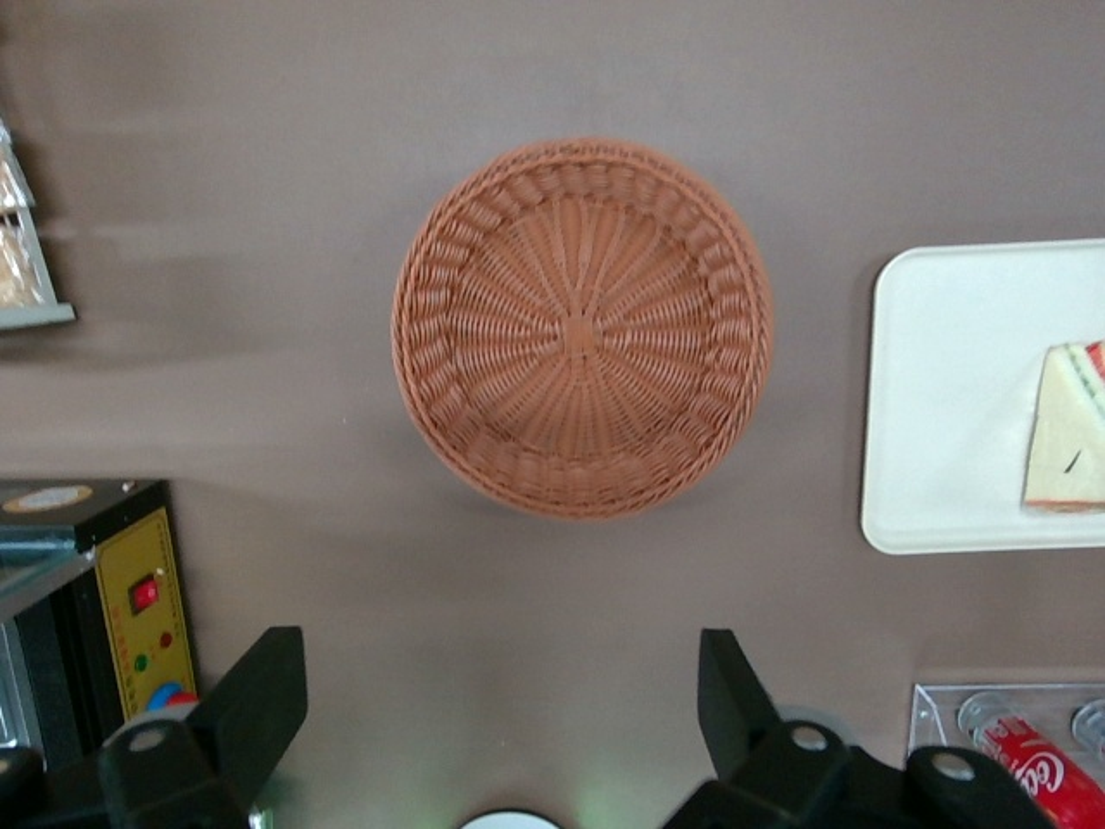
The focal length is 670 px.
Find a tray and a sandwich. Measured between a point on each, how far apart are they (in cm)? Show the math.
Tray: pixel (948, 398), depth ≈ 57.1 cm
Sandwich: pixel (1064, 434), depth ≈ 57.1 cm
Gap across the image ≈ 10.5 cm
Depth gap = 57.1 − 57.1 = 0.0 cm
Straight-line distance = √(gap across the image² + depth gap²) = √(10.5² + 0.0²) = 10.5 cm
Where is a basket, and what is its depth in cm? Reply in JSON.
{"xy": [580, 330], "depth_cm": 55.5}
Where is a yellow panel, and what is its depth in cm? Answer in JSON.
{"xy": [137, 612], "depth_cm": 56.4}
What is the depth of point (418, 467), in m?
0.60
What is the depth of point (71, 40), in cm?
53.2
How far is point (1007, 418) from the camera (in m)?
0.57
